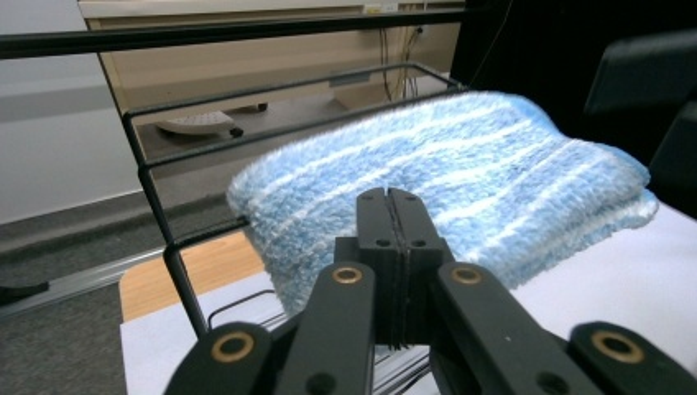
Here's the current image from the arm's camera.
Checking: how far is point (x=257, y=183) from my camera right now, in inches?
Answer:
5 in, roughly.
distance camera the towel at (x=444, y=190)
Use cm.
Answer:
Depth: 13 cm.
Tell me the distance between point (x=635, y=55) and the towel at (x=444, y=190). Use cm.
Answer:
~9 cm
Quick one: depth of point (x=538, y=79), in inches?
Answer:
About 57 in from the camera.
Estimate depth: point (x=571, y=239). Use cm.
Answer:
Looks like 14 cm.
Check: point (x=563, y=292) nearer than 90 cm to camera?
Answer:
yes
